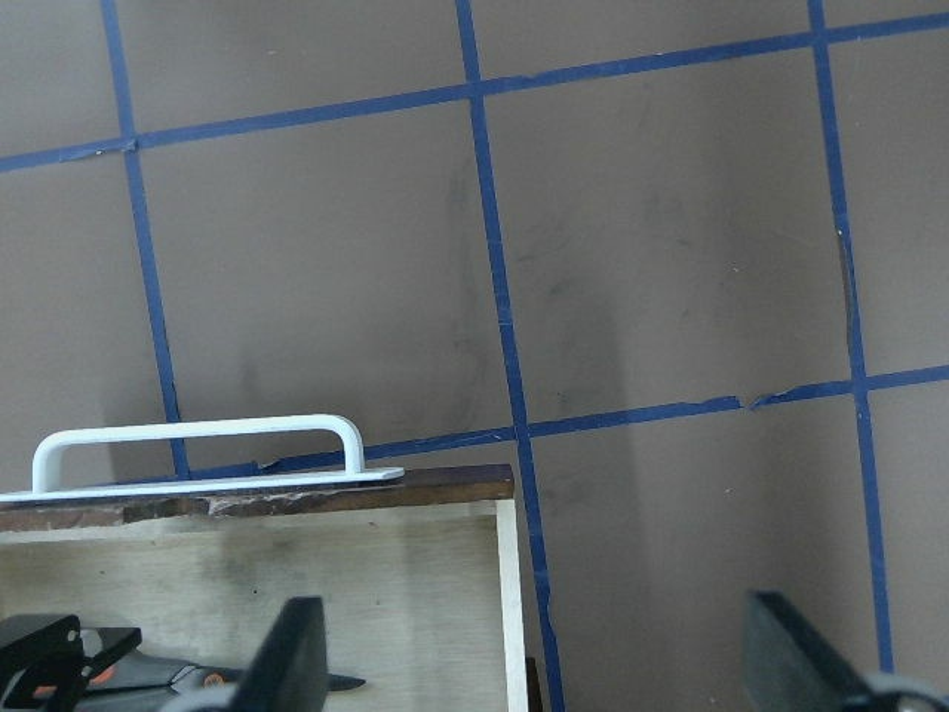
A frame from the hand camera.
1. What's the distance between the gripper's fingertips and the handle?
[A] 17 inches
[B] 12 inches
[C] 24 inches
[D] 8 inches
B
